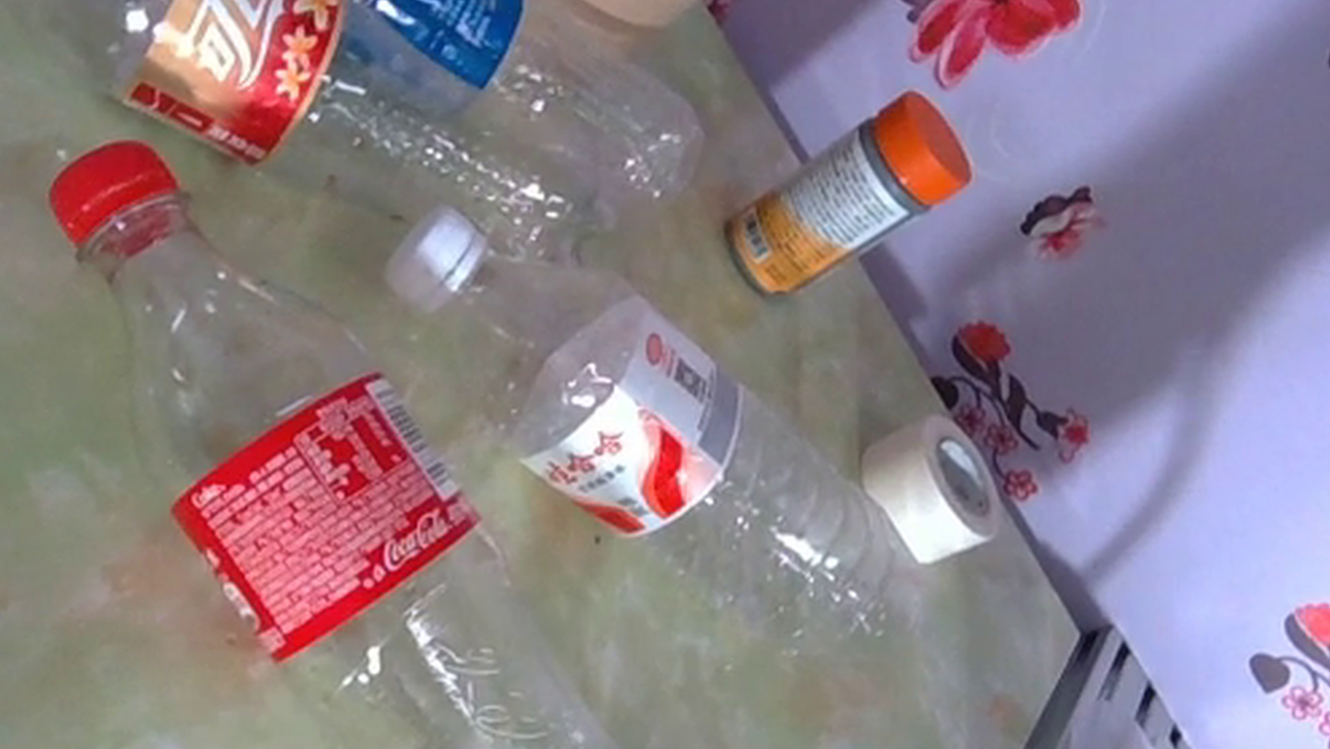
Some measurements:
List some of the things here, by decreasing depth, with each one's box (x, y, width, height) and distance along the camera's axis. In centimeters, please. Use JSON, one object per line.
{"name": "white tape roll", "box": [862, 415, 140, 148], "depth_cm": 49.6}
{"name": "clear plastic bottle", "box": [388, 210, 522, 437], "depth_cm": 33.4}

